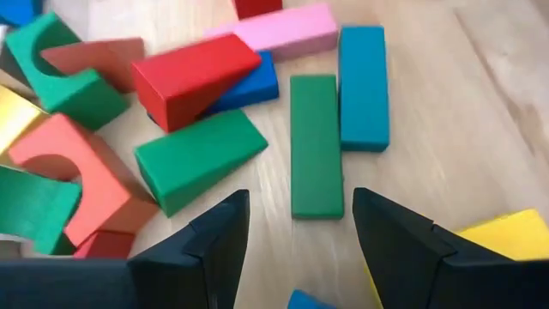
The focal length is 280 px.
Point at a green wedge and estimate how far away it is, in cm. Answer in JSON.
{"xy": [201, 159], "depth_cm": 13.4}
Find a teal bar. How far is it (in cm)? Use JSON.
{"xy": [362, 86], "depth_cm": 14.6}
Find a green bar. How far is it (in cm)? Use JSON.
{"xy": [316, 142], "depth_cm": 13.5}
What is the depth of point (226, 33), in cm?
16.3
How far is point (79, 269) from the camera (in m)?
0.036
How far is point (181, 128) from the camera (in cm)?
14.2
